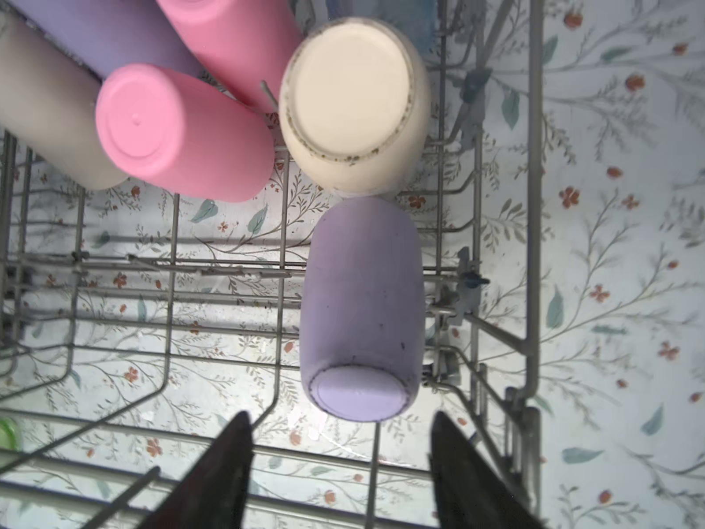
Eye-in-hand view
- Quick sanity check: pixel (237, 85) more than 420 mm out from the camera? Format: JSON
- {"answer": false}
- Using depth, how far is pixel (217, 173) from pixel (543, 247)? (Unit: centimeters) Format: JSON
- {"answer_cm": 26.9}
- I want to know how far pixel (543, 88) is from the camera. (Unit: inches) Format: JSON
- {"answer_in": 10.7}
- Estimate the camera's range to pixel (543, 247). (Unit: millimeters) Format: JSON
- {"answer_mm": 262}
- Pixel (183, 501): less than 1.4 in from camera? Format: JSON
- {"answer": false}
